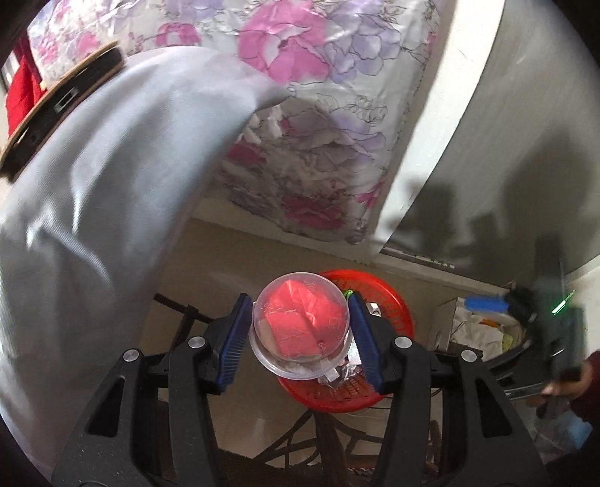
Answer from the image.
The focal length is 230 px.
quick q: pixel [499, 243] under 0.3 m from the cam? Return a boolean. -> false
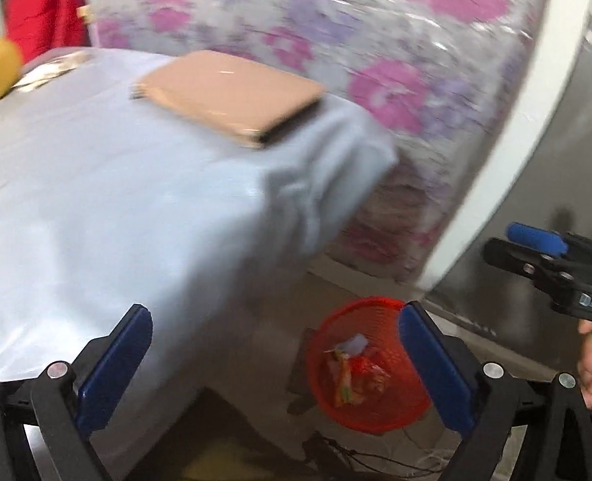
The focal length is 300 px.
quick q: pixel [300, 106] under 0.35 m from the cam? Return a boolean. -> true
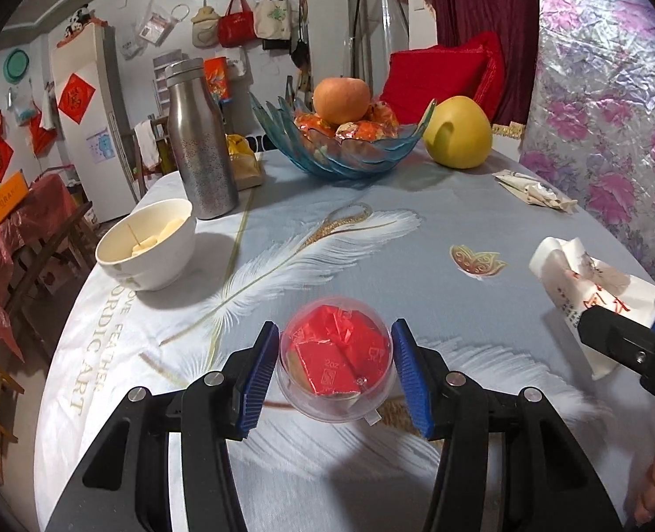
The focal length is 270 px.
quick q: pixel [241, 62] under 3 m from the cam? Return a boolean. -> true
